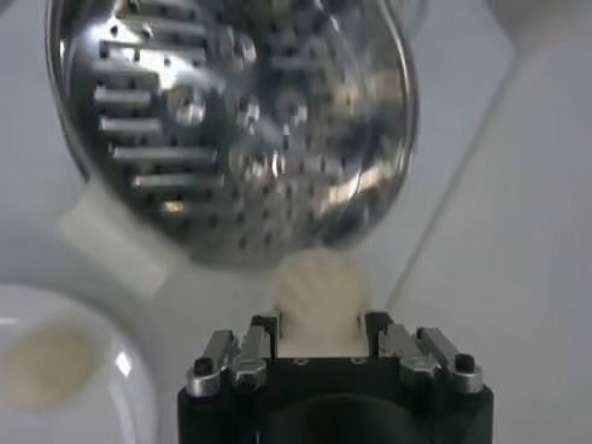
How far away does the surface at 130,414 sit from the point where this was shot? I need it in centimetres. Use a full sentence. In camera coordinates, the surface at 130,414 has a depth of 43.8 cm.
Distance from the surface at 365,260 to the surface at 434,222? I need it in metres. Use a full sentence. The surface at 434,222 and the surface at 365,260 are 0.148 m apart.
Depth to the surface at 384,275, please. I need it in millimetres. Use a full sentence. The range from the camera to the surface at 384,275 is 603 mm.
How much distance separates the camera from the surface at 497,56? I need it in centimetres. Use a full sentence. Relative to the camera, the surface at 497,56 sits at a depth of 74.6 cm.
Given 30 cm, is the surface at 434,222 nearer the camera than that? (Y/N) N
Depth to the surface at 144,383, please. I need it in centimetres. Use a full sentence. The depth of the surface at 144,383 is 44.4 cm.
